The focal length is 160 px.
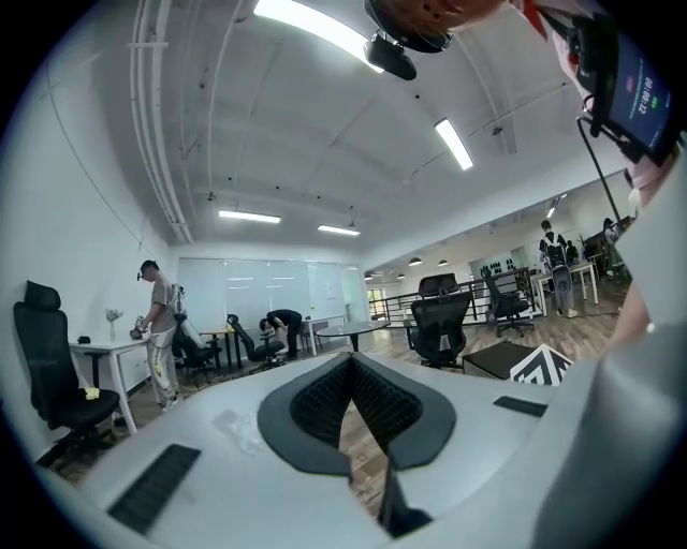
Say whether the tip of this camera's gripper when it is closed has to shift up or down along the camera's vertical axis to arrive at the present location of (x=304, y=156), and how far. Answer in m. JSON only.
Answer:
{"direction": "up", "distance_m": 2.269}

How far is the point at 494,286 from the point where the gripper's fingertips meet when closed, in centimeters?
296.5

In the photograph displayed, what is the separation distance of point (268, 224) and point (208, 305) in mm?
2492

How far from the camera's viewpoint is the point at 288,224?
4375mm

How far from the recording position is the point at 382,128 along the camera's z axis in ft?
7.134

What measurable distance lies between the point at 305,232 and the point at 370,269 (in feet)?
8.229

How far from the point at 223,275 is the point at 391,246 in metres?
4.551

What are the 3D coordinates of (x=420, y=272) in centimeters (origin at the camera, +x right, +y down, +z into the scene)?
(295.5, -6.5, 632.1)

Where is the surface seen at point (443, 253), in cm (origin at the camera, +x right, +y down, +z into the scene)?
(395.3, -86.5, 611.3)

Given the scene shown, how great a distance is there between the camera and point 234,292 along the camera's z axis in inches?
125.90

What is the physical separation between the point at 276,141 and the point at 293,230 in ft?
8.318

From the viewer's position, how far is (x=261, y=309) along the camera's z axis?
3.459m

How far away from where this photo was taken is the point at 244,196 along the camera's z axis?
291.6 cm

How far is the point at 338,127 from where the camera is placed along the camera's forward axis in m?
2.113

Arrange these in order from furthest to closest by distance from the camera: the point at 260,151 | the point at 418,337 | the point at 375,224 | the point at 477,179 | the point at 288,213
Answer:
1. the point at 375,224
2. the point at 288,213
3. the point at 477,179
4. the point at 260,151
5. the point at 418,337

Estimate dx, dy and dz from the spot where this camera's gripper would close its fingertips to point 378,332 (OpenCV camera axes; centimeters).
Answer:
(87.9, 165.9, 443.3)

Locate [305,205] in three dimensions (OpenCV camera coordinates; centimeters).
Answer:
(-103.3, -168.5, 370.1)

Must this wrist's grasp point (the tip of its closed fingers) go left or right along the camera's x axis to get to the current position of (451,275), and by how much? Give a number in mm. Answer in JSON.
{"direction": "right", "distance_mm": 808}

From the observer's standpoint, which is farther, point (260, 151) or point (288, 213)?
point (288, 213)

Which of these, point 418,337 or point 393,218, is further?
point 393,218

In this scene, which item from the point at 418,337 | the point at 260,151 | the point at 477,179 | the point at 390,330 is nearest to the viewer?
the point at 418,337

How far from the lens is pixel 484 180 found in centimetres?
261.5

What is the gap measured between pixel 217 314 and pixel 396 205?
5478 millimetres

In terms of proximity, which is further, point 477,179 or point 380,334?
point 380,334

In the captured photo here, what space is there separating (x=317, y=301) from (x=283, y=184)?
3.046 metres

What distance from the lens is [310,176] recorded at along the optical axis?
3.116m

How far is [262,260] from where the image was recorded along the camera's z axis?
377.2 cm
